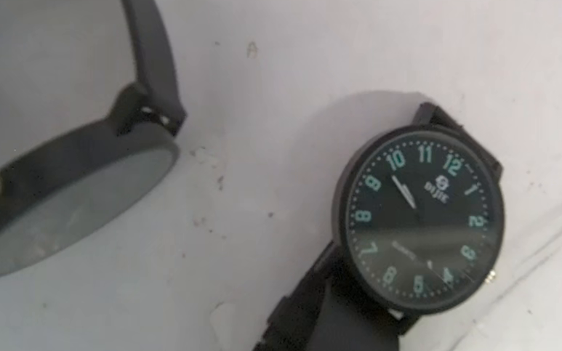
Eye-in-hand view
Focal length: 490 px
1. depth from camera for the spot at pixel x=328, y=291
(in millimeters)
103 millimeters
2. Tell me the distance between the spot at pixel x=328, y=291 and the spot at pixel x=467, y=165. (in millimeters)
39 millimeters
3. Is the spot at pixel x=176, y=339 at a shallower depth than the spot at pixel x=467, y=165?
No
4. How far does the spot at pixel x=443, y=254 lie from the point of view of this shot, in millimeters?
102 millimeters
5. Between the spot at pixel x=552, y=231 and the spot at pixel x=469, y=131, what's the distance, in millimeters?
34 millimeters
